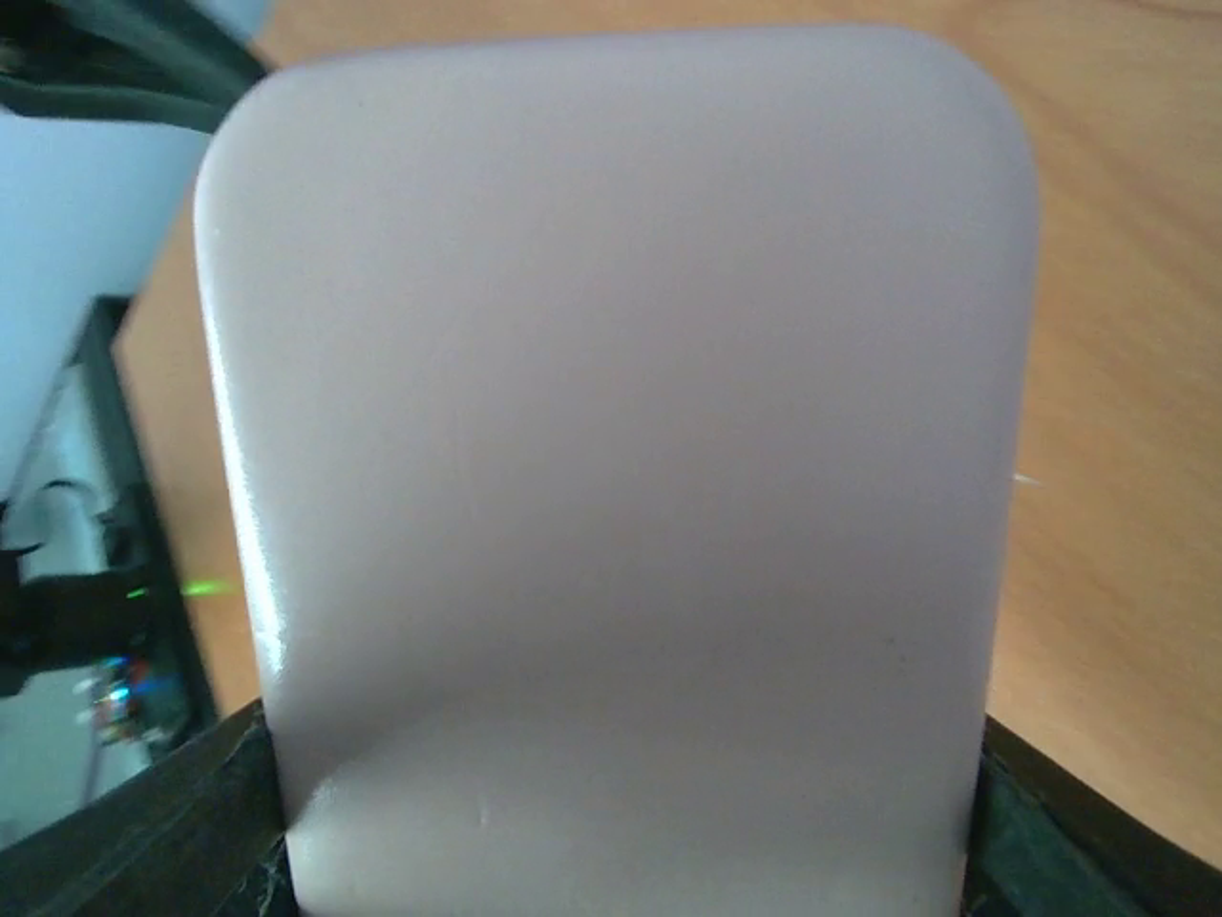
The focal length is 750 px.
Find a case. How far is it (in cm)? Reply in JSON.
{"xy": [621, 440], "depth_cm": 6.3}
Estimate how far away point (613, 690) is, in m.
0.07
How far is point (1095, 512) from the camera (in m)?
0.18
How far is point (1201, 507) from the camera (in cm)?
17.2
